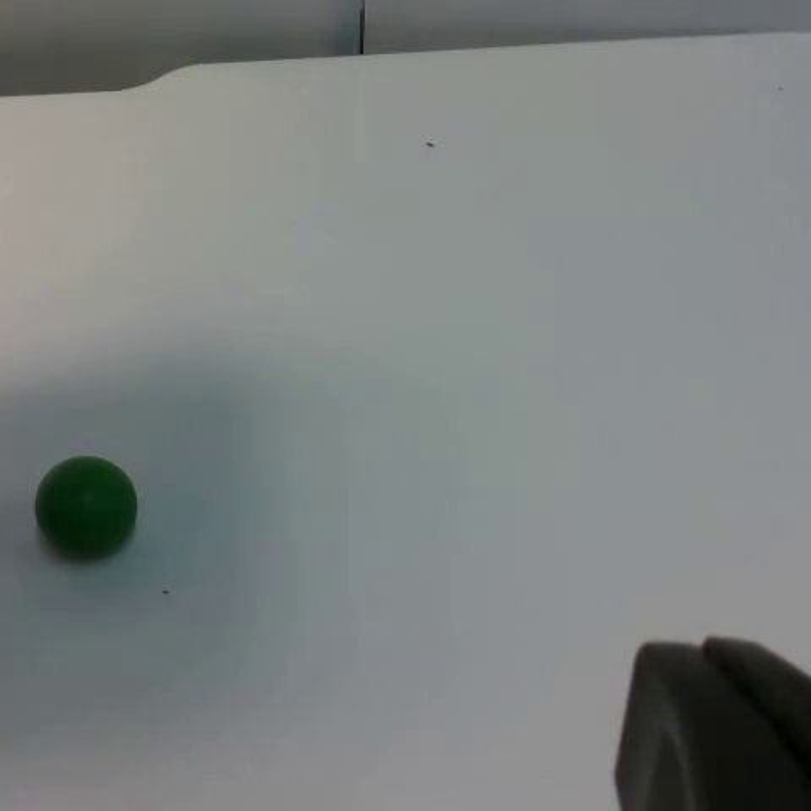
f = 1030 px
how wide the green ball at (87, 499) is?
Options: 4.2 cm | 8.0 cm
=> 4.2 cm
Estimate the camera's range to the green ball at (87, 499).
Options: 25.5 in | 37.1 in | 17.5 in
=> 17.5 in
